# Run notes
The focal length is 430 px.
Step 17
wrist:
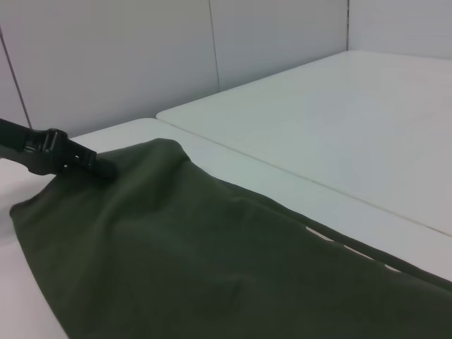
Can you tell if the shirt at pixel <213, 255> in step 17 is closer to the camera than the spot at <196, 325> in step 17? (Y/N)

N

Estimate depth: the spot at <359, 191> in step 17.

0.469 m

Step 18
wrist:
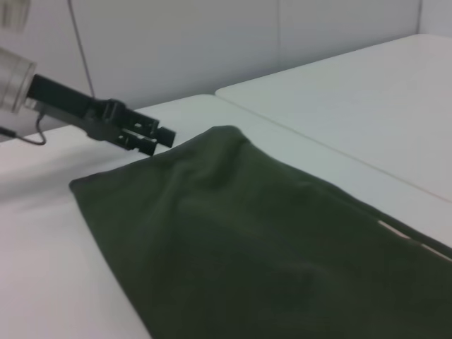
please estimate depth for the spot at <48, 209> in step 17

0.502 m

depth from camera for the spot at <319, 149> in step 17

0.582 m

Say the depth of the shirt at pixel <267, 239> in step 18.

0.378 m

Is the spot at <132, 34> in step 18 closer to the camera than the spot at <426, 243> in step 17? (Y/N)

N

